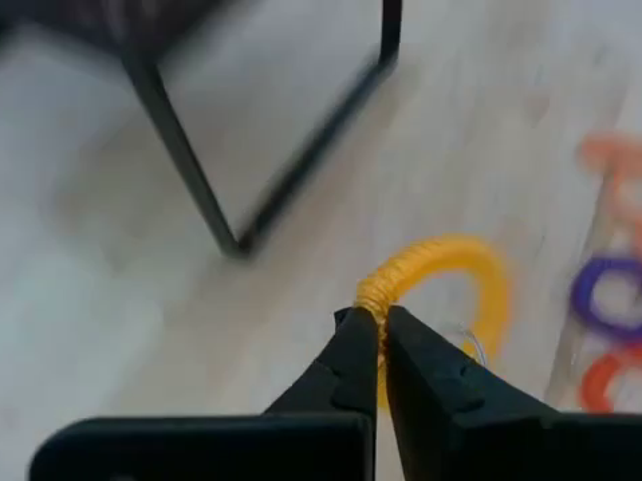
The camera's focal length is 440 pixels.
Would you say point (144, 407) is behind point (130, 114), depth-wise, from the camera's view? Reply YES or NO. Answer: NO
what is distance of point (263, 340) to the camera
Answer in inches. Answer: approx. 9.1 inches
what is distance of point (404, 152) to the camera
Answer in inches. Answer: approx. 11.5 inches
Measure how far point (263, 340) and point (404, 152) are from each other. Answer in inches. Answer: approx. 6.1 inches
